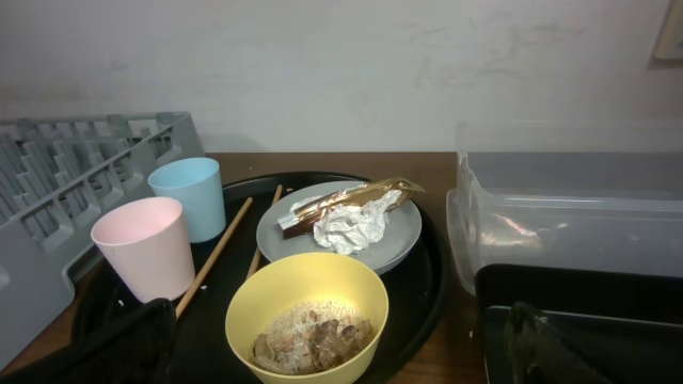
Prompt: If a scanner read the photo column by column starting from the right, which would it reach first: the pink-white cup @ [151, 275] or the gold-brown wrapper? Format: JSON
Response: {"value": "the gold-brown wrapper"}

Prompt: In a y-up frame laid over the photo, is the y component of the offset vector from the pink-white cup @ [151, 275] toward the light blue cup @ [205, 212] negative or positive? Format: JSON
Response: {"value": "positive"}

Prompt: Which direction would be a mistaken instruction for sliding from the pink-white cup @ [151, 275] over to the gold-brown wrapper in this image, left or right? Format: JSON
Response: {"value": "left"}

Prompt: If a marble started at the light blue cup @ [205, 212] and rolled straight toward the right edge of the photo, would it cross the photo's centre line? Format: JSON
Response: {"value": "yes"}

